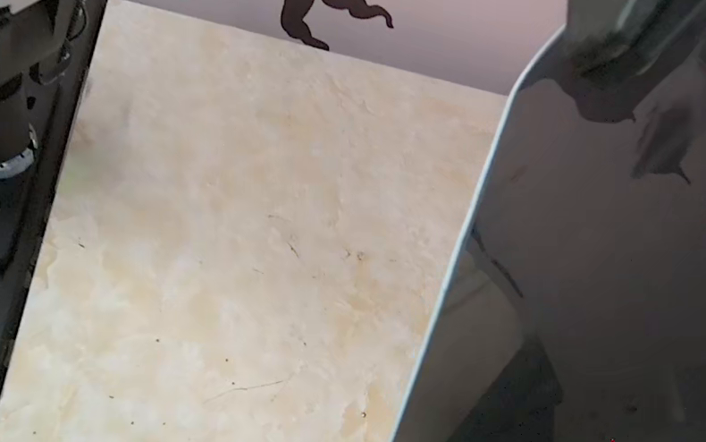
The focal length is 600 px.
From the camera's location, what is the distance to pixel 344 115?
2.135 ft

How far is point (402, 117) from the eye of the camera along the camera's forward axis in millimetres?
679

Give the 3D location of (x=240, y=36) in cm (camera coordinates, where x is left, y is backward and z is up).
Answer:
(12.1, -68.9, 18.1)

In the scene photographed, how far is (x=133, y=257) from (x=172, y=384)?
10.6 cm

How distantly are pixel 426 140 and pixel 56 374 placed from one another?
16.92 inches

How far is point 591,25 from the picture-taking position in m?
0.128

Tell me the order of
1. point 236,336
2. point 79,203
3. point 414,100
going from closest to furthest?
1. point 236,336
2. point 79,203
3. point 414,100

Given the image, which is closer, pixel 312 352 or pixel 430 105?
pixel 312 352

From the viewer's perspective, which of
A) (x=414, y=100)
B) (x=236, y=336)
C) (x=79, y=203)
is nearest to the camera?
(x=236, y=336)

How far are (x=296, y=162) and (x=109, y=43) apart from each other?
0.213m

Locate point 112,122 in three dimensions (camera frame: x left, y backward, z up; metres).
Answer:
(0.208, -0.542, 0.076)

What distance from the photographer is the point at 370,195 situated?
1.897ft

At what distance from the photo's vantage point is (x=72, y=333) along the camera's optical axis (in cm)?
39.6

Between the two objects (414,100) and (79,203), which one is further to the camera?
(414,100)

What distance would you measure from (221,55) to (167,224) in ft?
0.768

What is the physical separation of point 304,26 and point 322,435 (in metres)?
0.530

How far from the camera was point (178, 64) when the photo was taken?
622 mm

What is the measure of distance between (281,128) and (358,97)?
4.57 inches

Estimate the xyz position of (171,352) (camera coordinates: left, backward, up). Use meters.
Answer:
(0.125, -0.407, -0.086)

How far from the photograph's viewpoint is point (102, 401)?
1.215 ft

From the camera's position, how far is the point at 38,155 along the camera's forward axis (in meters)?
0.483

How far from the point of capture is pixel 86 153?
0.508 meters
